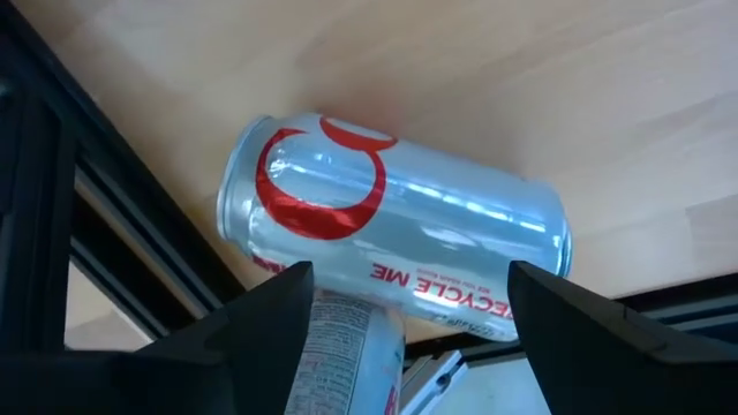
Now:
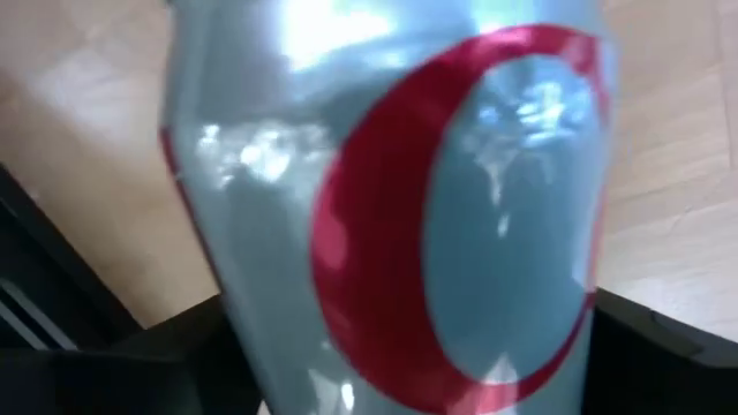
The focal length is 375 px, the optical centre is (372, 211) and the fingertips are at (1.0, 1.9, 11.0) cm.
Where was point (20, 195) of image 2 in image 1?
[86, 99]
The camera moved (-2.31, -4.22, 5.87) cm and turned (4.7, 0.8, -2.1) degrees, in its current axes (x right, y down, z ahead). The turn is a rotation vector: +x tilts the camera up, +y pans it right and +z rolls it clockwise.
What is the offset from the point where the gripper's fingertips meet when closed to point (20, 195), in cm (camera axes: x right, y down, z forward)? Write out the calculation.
In image 1: (86, 99)
Lens distortion: small
With the camera's turn undone = (86, 99) rotated by (-4.7, -0.8, 2.1) degrees = (88, 120)
Shift in y = 120 - 195 = -75 px
Pixels from centre = 120 - 211 = -91 px
Depth = (focal length * move down - pixels from centre * move ahead) / shift = (375 * (-4.22) - (-91) * 5.87) / (-75) = (-1582.5 - (-534.17)) / (-75) = -1048.33 / (-75) = 14.0 cm
Right of the camera ≈ -13.4 cm
Down from the camera ≈ -0.6 cm
Offset = (right, down, depth) - fingertips = (-13.4, -0.6, 14.0) - (1.0, 1.9, 11.0) = (-14.4, -2.5, 3.0) cm
Is that point where the fingertips would close? no
